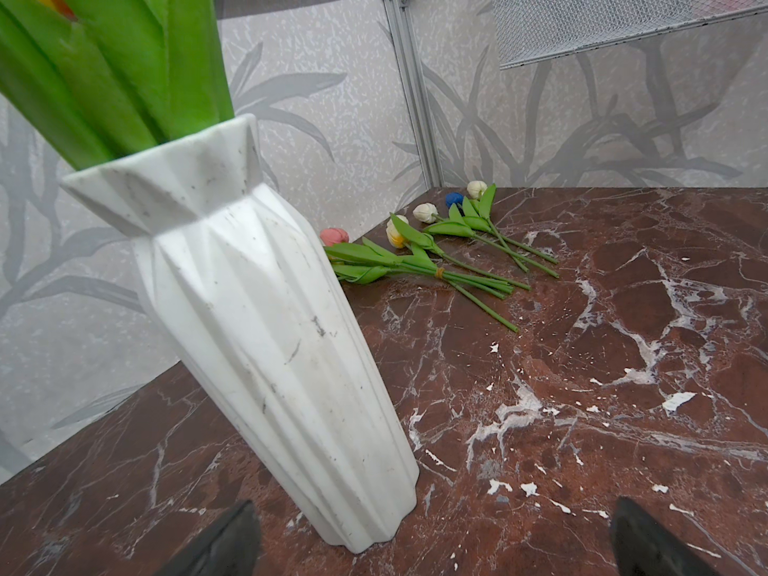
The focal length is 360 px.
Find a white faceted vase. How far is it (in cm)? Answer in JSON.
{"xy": [241, 294], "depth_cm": 14.6}
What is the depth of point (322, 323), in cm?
17.0
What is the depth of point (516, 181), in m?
0.76
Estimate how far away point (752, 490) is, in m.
0.22
